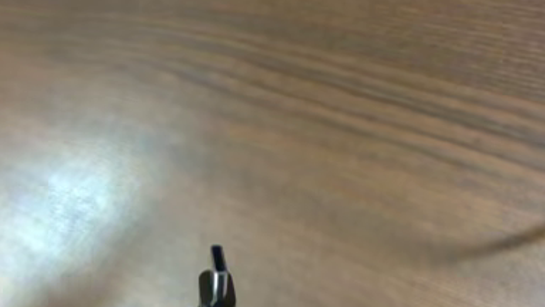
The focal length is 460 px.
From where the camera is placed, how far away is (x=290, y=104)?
0.873 ft

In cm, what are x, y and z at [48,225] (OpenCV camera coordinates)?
(-19.5, 6.2, 38.1)

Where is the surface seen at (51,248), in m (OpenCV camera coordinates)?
(-0.194, 0.083, 0.383)

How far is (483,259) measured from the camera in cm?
23.6

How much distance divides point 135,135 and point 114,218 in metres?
0.07

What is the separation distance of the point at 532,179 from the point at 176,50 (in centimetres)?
20.9

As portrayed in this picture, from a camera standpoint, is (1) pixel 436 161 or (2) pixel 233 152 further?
(2) pixel 233 152

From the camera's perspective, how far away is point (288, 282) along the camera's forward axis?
286mm

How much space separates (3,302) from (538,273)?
1.493 ft

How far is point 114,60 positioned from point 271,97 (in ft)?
0.41

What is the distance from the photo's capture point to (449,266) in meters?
0.24

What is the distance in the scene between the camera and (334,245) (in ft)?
0.88

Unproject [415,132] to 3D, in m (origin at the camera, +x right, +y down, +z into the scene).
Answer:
(0.070, -0.010, 0.240)

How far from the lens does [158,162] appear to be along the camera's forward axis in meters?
0.32

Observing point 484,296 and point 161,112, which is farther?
point 161,112

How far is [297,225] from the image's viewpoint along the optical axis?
27.7cm

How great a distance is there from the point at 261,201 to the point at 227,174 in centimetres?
2.8

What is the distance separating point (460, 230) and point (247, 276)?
0.431ft

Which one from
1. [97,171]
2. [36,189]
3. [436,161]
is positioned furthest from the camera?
[36,189]

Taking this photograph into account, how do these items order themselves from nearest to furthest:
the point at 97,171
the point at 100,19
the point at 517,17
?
the point at 517,17 → the point at 100,19 → the point at 97,171

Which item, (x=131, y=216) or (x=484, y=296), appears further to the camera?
(x=131, y=216)

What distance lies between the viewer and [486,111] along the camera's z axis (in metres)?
0.23

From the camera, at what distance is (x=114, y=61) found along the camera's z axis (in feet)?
1.04
